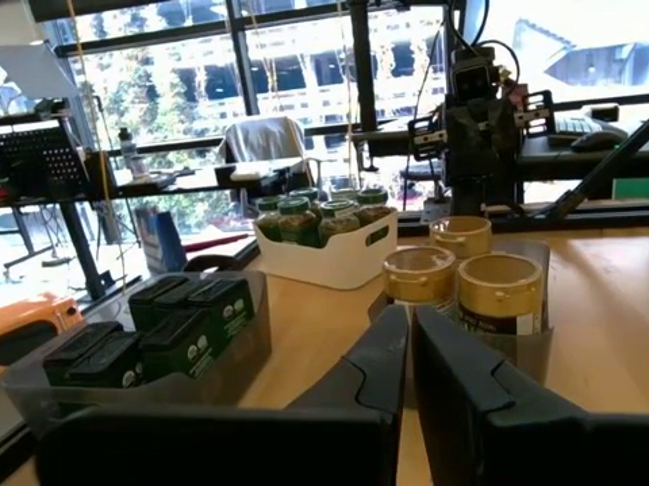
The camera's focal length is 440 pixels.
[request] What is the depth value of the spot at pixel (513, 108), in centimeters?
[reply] ~52.0 centimeters
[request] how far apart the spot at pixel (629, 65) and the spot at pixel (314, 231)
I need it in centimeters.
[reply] ~300.1 centimeters
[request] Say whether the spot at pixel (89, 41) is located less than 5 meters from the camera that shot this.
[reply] yep
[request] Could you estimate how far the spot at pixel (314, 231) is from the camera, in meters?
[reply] ~0.597 meters
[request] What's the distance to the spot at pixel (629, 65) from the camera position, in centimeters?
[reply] ~259.1 centimeters
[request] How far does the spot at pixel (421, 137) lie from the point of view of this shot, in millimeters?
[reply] ~566 millimeters
